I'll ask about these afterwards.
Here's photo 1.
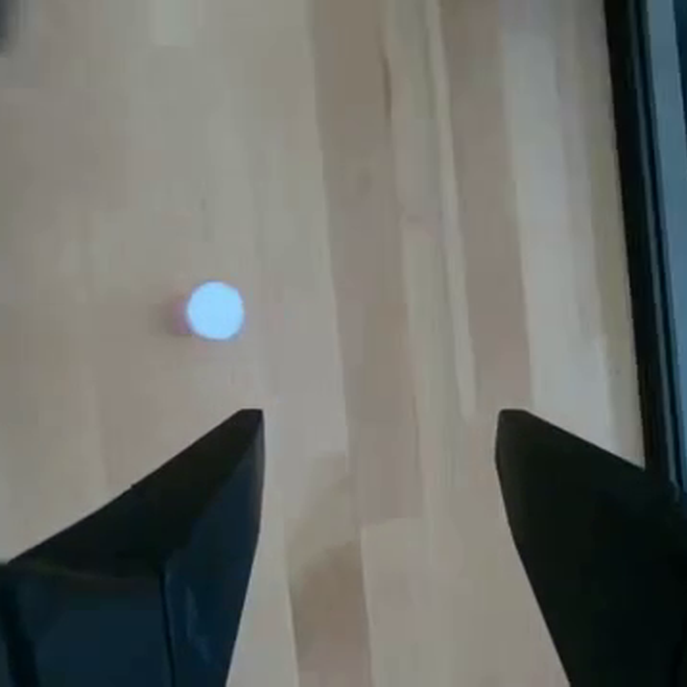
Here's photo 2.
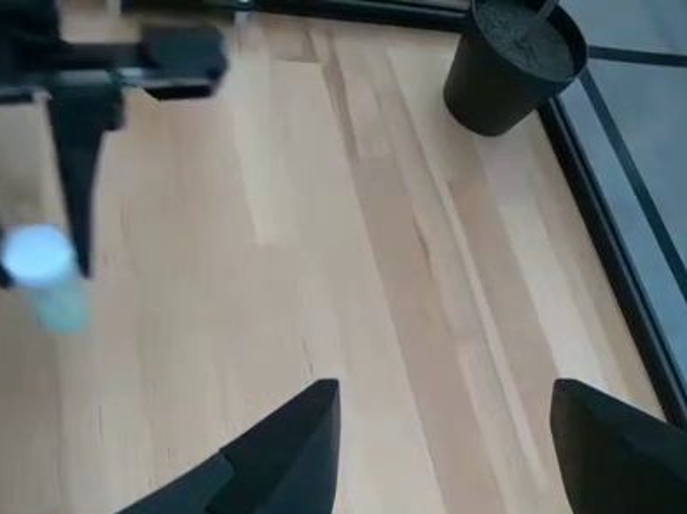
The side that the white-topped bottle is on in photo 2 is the left.
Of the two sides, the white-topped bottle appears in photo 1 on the left.
